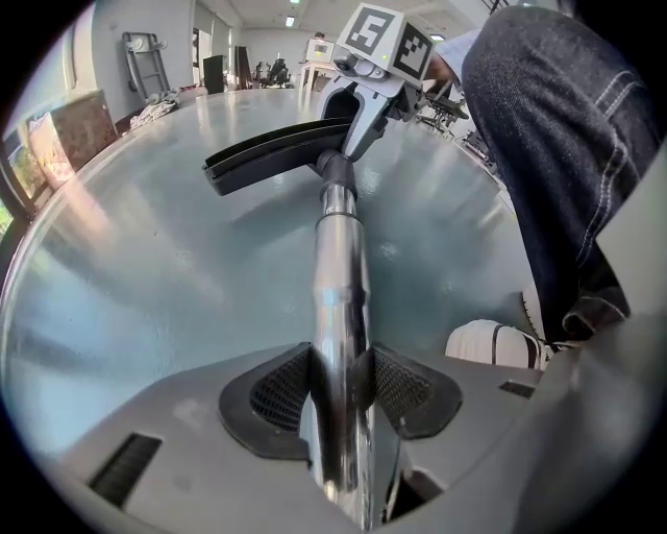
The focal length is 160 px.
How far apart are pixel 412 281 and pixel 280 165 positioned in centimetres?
19.9

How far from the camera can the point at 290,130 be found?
0.15 metres

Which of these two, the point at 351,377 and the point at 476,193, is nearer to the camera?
the point at 351,377

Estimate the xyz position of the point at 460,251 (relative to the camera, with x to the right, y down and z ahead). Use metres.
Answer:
(0.199, -0.022, 0.220)

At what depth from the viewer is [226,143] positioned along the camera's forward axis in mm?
250

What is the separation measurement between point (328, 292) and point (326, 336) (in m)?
0.03

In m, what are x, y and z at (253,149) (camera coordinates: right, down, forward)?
(-0.081, -0.112, 0.121)

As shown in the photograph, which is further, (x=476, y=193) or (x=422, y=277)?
(x=476, y=193)

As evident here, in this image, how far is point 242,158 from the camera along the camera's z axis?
0.12 metres

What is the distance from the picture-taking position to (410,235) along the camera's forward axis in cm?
20.7

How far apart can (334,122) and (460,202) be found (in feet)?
1.12

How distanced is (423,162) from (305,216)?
1.491 ft

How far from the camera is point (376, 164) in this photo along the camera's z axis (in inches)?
12.05

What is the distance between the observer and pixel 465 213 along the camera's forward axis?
29.8 centimetres

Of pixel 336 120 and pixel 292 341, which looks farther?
pixel 336 120

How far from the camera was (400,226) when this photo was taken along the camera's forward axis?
8.33 inches

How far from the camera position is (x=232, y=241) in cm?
14.5

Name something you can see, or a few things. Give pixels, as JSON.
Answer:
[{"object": "platform cart", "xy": [147, 64]}, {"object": "white sneaker", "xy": [496, 344]}]
